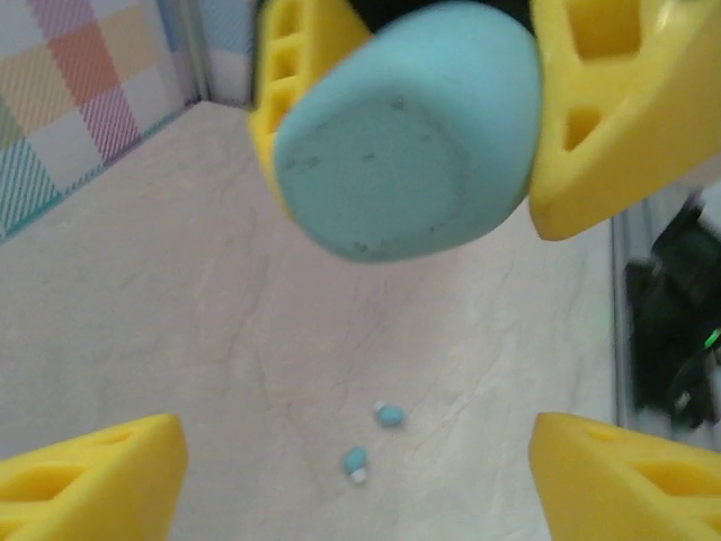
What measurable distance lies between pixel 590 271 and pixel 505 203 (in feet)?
1.71

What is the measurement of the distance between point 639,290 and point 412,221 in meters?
0.52

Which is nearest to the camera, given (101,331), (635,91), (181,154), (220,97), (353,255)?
(635,91)

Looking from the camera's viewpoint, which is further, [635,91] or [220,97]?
[220,97]

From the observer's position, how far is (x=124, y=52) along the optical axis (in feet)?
2.21

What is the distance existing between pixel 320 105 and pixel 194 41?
0.84m

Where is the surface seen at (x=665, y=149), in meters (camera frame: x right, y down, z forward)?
(0.046, -0.018, 0.065)

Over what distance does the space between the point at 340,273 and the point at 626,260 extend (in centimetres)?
35.2

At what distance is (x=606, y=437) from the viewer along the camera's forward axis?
7.6 cm

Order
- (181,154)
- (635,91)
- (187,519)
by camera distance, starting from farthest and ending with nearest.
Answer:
(181,154)
(187,519)
(635,91)

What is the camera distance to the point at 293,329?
459mm

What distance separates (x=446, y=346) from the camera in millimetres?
448

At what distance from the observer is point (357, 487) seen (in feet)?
1.16

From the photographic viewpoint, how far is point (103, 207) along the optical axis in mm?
591

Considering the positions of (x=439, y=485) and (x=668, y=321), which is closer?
(x=439, y=485)

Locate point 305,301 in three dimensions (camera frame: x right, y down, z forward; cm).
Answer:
(-5.3, 3.2, 48.5)

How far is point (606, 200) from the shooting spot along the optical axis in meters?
0.07

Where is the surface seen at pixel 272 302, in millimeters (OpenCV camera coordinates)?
(-90, 33, 483)

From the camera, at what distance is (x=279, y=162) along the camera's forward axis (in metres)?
0.09

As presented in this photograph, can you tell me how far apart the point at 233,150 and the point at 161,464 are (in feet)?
2.21

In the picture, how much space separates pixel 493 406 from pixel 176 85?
755 millimetres

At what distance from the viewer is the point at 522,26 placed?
0.07 m

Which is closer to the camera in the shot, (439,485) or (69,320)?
(439,485)
